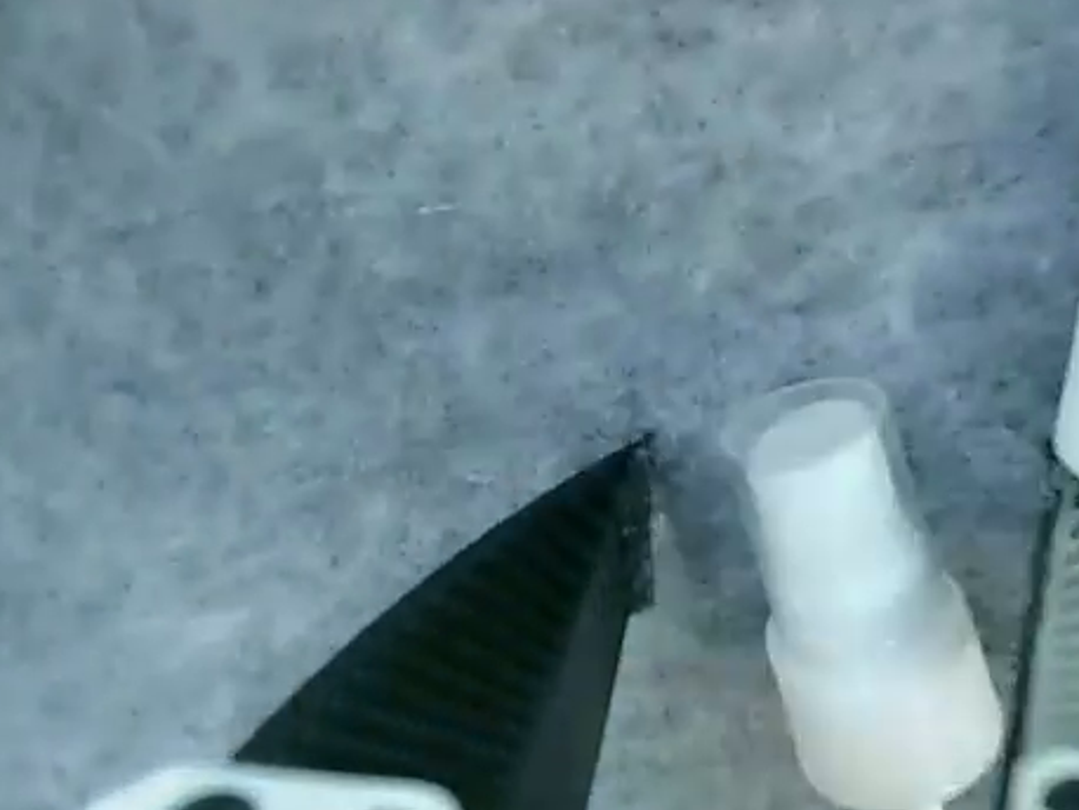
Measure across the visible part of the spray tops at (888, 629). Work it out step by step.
Physical size ≈ 2.1 cm
Edges: (771, 664), (968, 607)
Apparent size = √((968 − 771)² + (664 − 607)²) = 205 px
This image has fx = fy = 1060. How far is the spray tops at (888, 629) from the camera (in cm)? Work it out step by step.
Distance = focal length × physical size / apparent size = 1060 × 2.1 / 205 = 10.9 cm
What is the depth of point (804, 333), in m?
0.106
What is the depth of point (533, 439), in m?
0.113
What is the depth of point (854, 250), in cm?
10.2
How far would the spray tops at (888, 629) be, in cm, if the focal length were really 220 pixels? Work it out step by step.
Distance = focal length × physical size / apparent size = 220 × 2.1 / 205 = 2.3 cm
